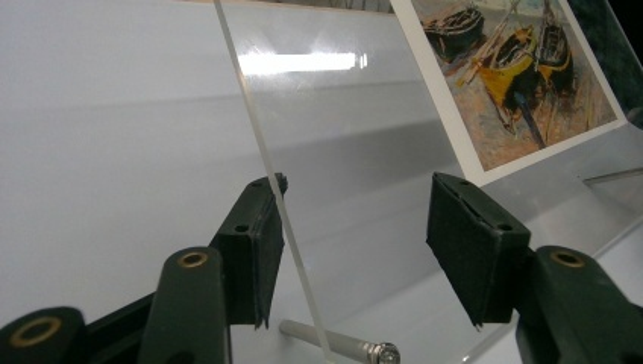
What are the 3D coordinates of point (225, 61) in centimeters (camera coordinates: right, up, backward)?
(-7.8, 9.8, -26.6)

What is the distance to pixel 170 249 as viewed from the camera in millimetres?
152

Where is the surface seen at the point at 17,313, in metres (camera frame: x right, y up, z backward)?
(-0.112, -0.048, -0.121)

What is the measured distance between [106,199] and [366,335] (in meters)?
0.14

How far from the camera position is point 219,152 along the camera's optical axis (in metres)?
0.20

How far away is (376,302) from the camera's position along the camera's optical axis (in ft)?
0.52

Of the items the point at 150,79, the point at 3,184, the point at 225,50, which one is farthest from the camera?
the point at 225,50

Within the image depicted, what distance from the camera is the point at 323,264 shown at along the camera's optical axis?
0.535ft

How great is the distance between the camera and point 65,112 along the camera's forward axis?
187 millimetres

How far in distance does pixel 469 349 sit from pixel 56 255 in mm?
193

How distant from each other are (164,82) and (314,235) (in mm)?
154

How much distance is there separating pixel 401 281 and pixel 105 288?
13.5cm

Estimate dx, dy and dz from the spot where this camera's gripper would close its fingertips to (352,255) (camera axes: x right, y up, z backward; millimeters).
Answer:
(6, -31, -58)

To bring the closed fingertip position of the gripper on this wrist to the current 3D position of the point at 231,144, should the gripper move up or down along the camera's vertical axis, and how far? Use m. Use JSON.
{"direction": "up", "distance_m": 0.031}

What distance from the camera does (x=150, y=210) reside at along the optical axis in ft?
0.53

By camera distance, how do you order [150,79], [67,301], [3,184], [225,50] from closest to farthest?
[67,301]
[3,184]
[150,79]
[225,50]

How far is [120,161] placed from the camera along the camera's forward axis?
17.6 centimetres

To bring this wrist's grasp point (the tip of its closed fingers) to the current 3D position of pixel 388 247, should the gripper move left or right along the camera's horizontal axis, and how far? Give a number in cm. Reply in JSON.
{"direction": "right", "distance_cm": 2.8}

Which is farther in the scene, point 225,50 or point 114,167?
point 225,50

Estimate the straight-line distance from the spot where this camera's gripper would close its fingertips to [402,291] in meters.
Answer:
0.08

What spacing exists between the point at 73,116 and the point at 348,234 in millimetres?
171

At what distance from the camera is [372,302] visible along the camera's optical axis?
15.7 centimetres

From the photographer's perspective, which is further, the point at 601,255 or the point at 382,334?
the point at 601,255

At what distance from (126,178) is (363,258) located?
5.13 inches

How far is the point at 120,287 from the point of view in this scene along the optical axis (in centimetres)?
13.6

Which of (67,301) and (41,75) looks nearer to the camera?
(67,301)

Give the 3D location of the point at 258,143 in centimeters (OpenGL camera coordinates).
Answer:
(-3.9, 2.4, -20.2)
